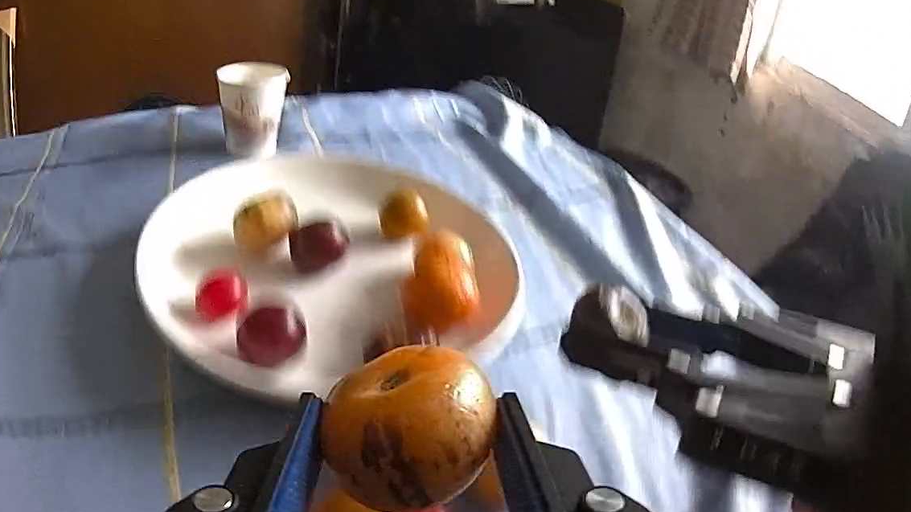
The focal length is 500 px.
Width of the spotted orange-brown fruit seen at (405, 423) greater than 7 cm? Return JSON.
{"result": false}
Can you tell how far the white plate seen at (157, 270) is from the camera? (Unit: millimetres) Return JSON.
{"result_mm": 284}
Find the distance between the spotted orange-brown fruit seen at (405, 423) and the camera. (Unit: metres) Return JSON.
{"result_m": 0.103}
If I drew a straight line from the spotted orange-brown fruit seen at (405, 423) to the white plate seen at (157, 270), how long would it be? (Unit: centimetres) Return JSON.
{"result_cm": 24.3}
